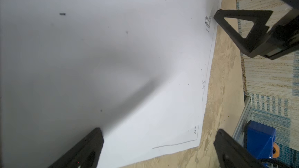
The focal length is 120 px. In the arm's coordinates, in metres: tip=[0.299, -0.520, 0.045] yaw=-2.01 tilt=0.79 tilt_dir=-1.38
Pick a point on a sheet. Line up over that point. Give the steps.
Sheet: at (107, 49)
Spot straight below the gripper: (139, 122)
Error right in the image ≈ -0.030 m
Error up in the image ≈ 0.066 m
Image right, in the arm's axes = (cos(yaw), sin(yaw)) = (cos(-2.01), sin(-2.01)) = (-0.425, -0.905)
Image up, in the arm's axes = (-sin(yaw), cos(yaw)) = (0.905, -0.425)
Move = error right * image right + error up * image up = -0.030 * (-0.425, -0.905) + 0.066 * (0.905, -0.425) = (0.072, -0.001) m
New position = tip + move = (0.299, -0.520) + (0.072, -0.001) = (0.371, -0.521) m
Length of the move = sqrt(0.072^2 + (-0.001)^2) = 0.072 m
Lined up before moving (within 0.02 m)? 0.072 >= 0.02, so no
